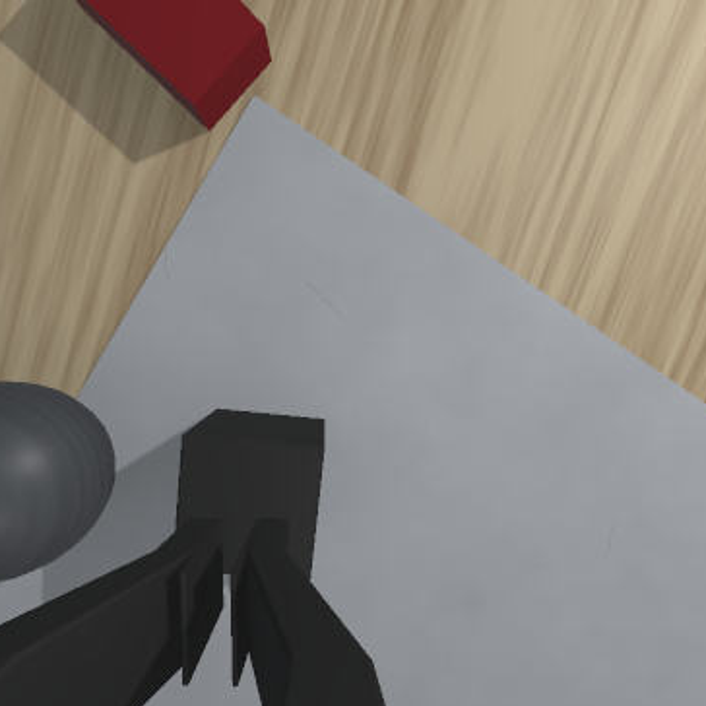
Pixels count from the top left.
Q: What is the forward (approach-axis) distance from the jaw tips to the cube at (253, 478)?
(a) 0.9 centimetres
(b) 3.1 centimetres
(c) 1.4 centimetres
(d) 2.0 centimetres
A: b
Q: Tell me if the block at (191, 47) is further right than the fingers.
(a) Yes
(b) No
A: b
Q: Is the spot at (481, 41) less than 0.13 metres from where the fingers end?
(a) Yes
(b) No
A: b
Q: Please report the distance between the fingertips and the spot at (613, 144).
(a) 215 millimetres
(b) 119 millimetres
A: a
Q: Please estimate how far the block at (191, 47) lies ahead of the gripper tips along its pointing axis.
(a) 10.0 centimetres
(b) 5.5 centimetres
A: b
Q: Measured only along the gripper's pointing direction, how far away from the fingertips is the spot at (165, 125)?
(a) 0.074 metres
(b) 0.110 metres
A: a
